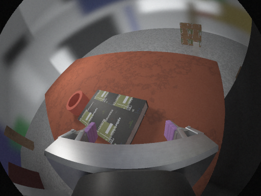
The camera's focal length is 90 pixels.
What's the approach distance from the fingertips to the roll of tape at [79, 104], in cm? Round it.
Looks like 20 cm.
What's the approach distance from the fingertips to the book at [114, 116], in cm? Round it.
Looks like 11 cm.
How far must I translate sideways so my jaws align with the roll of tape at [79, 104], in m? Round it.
Close to 0.20 m to the left.
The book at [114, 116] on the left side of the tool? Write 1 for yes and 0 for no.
1
